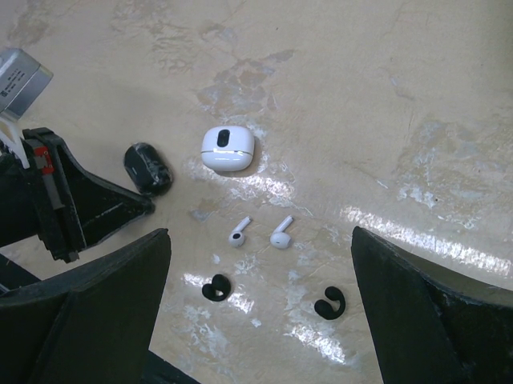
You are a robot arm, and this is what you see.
**Question:** For alignment with the white charging case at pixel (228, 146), would you move the gripper left or right?
A: right
B: left
**Answer:** B

**Question:** The white charging case: still ahead of the fingertips after they advance 20 cm in the direction they face?
A: No
B: Yes
**Answer:** A

**Question:** How far is it from the fingertips to the white earbud at pixel (280, 240)?
A: 13.2 cm
B: 28.0 cm
C: 6.2 cm
**Answer:** A

**Question:** how far the black earbud at pixel (221, 284) from gripper fingers
A: 29.9 cm
B: 8.4 cm
C: 15.8 cm
**Answer:** C

